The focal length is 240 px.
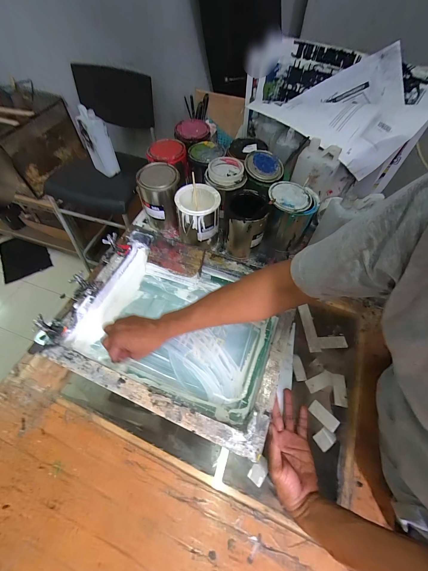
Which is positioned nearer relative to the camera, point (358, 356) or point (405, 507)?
point (405, 507)

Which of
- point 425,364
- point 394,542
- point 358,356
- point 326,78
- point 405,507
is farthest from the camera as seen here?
point 326,78

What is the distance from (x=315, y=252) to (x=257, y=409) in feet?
0.90

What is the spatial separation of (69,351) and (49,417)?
0.13 m

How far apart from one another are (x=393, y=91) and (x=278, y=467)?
90.1 centimetres

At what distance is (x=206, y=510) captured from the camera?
39.2 cm

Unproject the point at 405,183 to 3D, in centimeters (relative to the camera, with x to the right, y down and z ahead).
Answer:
(64.5, -34.3, 80.3)

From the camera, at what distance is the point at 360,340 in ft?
1.85

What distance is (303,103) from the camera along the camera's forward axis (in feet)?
2.16

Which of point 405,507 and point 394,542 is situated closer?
point 394,542

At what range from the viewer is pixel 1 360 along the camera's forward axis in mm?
1363

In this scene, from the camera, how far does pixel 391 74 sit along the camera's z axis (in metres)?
0.60

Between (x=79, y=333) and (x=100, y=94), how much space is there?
1099 mm

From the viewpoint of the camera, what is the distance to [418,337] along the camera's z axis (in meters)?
0.25

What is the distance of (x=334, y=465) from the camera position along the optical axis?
1.505 ft

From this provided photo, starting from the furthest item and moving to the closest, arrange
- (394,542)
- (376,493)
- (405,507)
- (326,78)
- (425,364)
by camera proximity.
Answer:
(326,78) → (376,493) → (405,507) → (394,542) → (425,364)

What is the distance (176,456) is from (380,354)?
0.48 metres

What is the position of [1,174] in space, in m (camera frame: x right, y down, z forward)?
(-1.001, -0.523, 1.121)

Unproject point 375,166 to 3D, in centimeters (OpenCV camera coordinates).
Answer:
(41.6, -30.5, 61.3)

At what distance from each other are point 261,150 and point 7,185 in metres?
1.28

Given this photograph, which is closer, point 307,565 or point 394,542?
point 394,542

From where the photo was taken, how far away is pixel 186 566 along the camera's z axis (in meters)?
0.36

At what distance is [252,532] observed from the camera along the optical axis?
1.246ft
